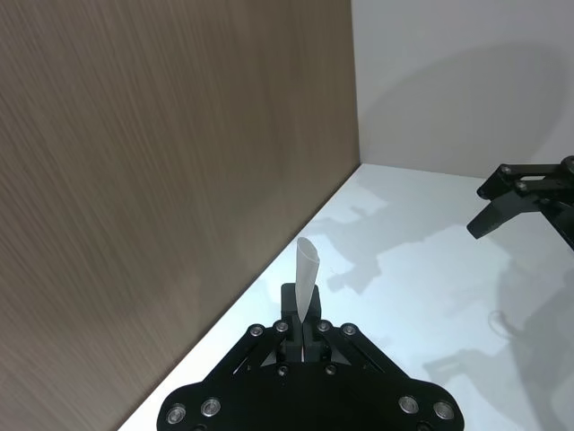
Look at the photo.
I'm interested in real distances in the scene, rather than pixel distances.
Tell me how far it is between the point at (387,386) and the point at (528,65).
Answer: 616 millimetres
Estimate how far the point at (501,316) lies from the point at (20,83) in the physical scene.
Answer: 530 millimetres
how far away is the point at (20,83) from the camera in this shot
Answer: 249 millimetres
